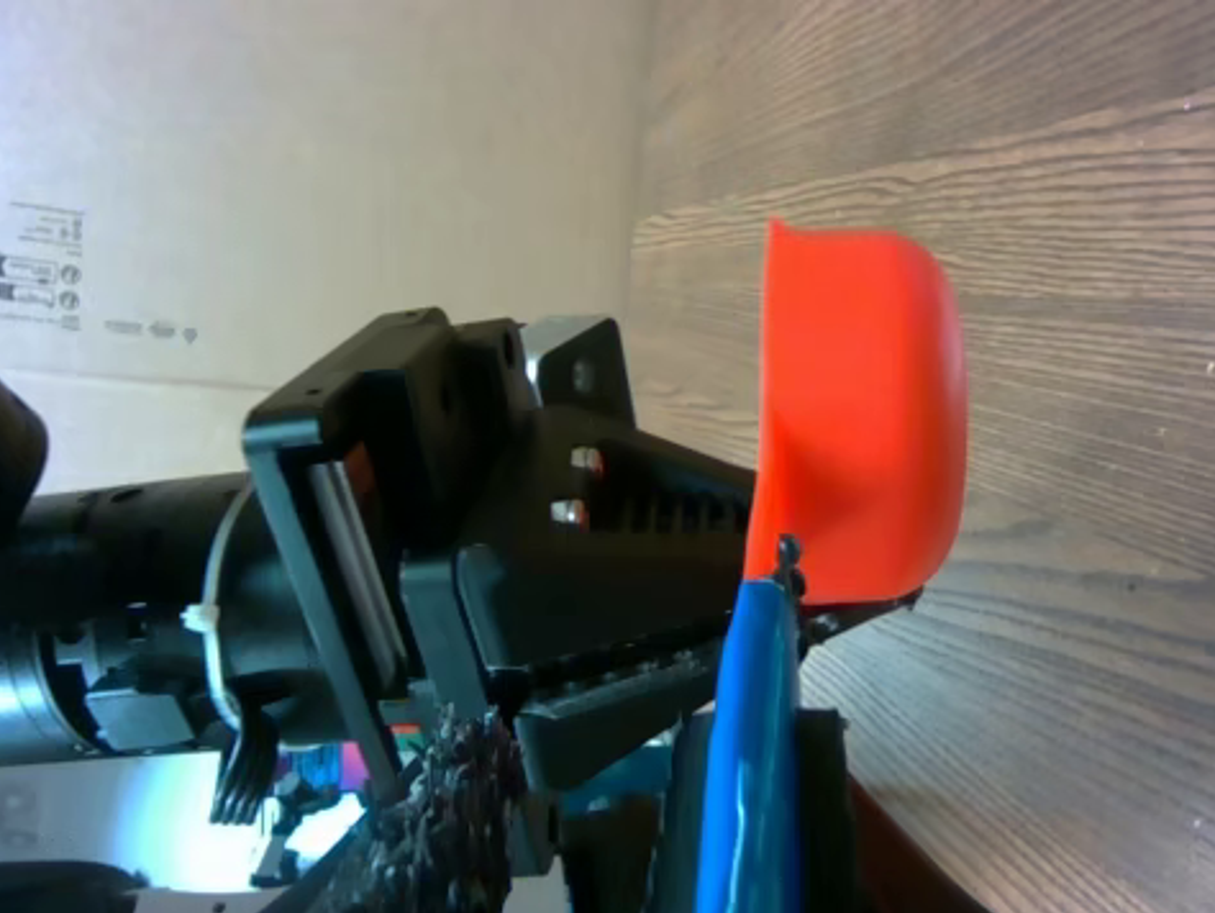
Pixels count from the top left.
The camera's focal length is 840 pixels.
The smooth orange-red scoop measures 30 mm across.
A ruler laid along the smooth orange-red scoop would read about 57 mm.
